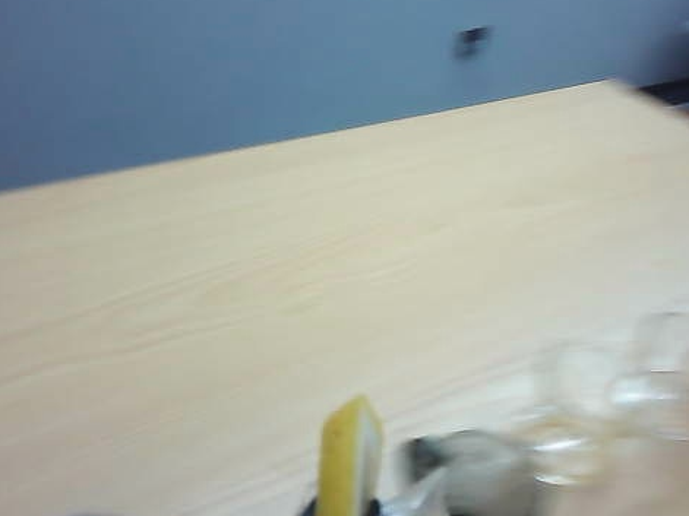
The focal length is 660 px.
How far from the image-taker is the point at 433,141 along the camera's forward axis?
2.304 ft

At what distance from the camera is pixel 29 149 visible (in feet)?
5.289

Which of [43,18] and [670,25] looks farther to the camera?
[670,25]

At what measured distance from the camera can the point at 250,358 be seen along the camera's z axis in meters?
0.430

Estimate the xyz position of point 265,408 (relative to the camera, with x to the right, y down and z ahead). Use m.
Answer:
(-0.046, 0.089, 0.399)

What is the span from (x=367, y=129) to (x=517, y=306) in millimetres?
298

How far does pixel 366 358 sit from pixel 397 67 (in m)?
1.807

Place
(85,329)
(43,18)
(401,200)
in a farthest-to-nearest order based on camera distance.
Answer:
(43,18) > (401,200) > (85,329)

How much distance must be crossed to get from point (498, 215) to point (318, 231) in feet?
0.548

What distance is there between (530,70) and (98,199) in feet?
7.313

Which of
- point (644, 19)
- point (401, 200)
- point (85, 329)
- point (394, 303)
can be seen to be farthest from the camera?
point (644, 19)

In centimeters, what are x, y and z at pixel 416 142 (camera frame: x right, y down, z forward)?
(7.5, -12.2, 69.5)

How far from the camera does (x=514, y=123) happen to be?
755mm

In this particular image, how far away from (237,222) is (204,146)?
137.9 cm

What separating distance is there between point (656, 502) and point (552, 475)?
2.34 inches

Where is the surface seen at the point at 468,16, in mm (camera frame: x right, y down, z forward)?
(408, -793, 2160)

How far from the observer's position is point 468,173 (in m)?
0.651

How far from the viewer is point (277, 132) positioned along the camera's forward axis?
1.977 meters

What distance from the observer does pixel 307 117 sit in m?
2.013

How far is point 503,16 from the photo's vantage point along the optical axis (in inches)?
88.65

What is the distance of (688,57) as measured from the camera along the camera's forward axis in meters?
2.996

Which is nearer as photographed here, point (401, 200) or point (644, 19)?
point (401, 200)

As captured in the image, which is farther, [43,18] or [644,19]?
[644,19]
